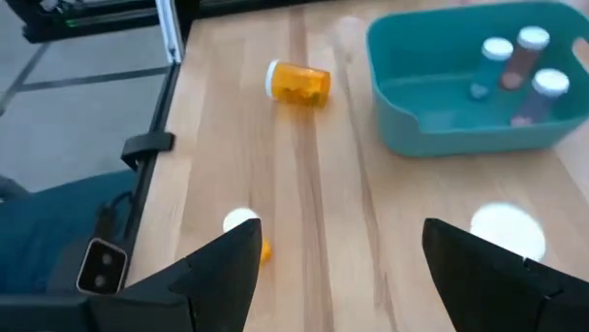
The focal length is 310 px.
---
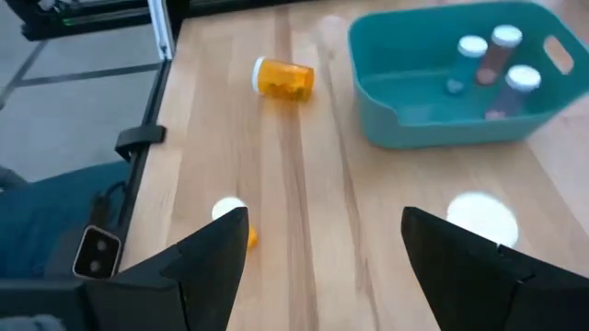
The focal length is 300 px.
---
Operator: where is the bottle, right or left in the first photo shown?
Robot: Right.
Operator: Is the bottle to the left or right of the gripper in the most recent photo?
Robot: Right.
